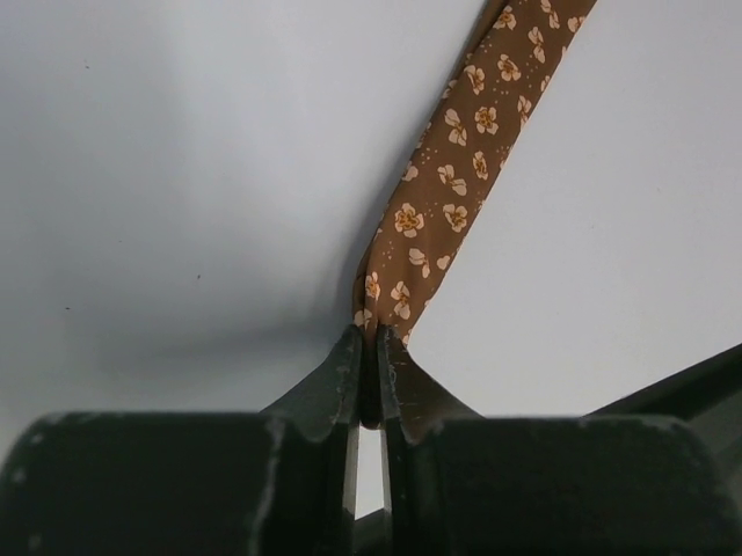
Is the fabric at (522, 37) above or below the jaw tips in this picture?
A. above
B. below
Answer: A
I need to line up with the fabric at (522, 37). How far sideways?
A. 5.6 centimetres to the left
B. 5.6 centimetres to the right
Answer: B
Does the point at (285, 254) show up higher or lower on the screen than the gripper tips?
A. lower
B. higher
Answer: B
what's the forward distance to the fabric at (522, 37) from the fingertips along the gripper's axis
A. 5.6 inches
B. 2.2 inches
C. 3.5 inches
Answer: C
